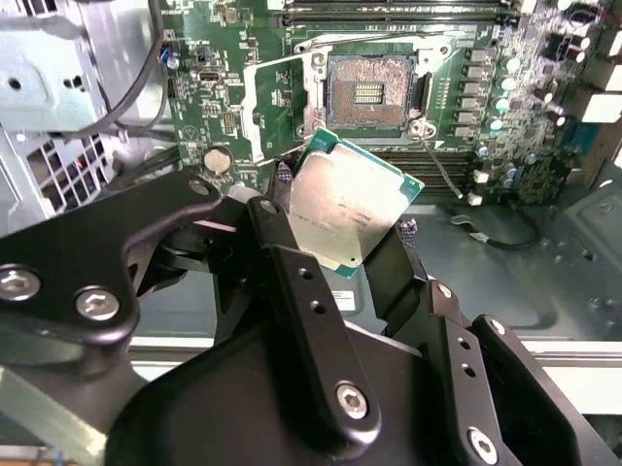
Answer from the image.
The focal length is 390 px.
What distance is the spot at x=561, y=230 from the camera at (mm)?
about 268 millimetres
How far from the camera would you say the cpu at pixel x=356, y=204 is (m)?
about 0.144 metres
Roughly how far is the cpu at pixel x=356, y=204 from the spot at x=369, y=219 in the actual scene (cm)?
about 0.9 centimetres
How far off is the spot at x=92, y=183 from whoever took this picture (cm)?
about 29.0 centimetres
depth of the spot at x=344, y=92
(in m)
about 0.266 metres
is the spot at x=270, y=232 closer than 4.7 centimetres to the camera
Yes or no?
no
